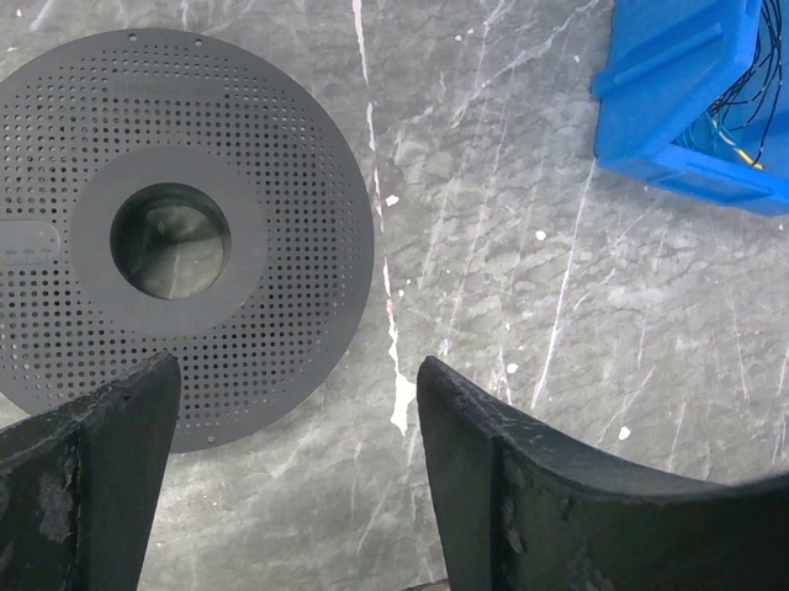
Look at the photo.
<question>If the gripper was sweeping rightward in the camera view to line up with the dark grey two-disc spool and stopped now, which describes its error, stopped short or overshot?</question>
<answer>overshot</answer>
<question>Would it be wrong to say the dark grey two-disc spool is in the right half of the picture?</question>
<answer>yes</answer>
